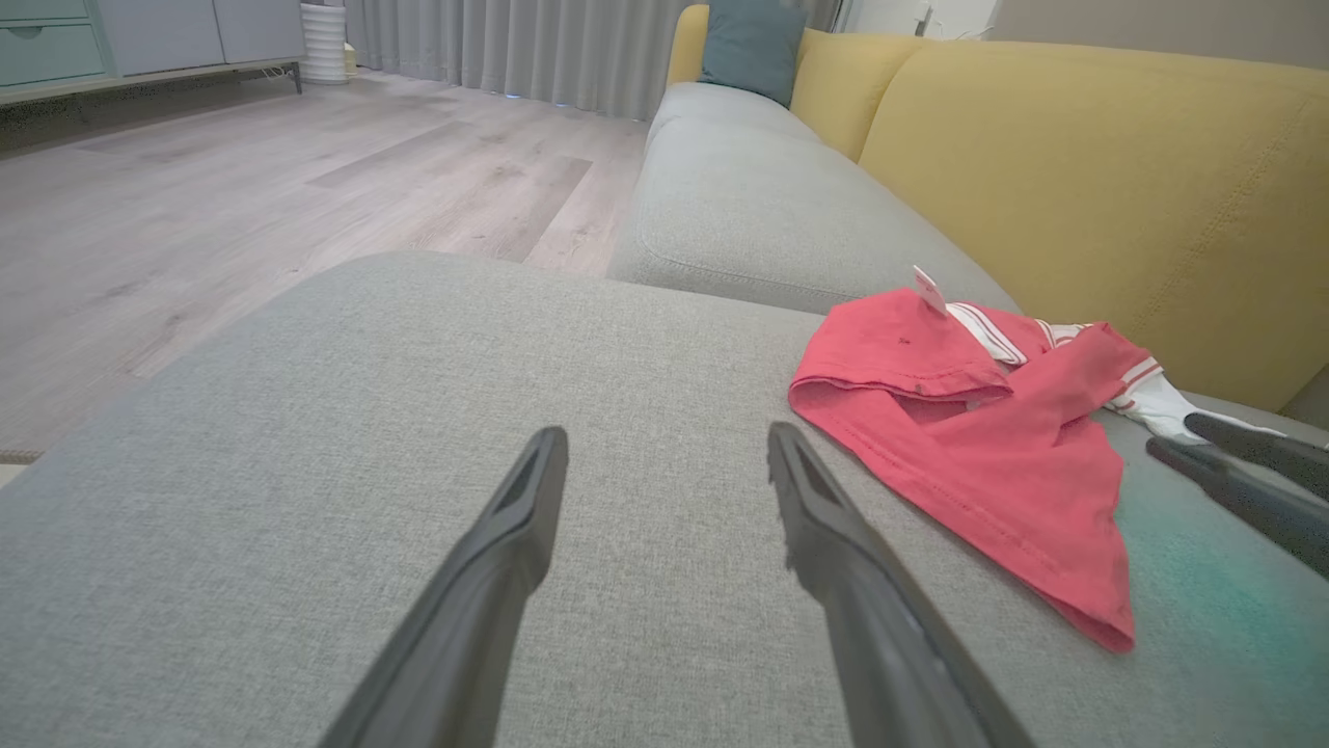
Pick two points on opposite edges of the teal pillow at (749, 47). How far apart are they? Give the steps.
True span ≈ 43.5 cm
Opposite edges: (706, 39), (796, 56)
Span in the image = √((796 - 706)² + (56 - 39)²) = 92 px
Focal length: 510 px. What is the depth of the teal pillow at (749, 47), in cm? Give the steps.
Depth = focal length × true span / span in the image = 510 × 43.5 / 92 = 241.1 cm
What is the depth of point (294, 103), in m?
2.221
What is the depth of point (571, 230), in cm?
155.5
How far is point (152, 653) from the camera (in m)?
0.159
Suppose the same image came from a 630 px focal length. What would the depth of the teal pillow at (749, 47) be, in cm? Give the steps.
Depth = focal length × true span / span in the image = 630 × 43.5 / 92 = 297.9 cm
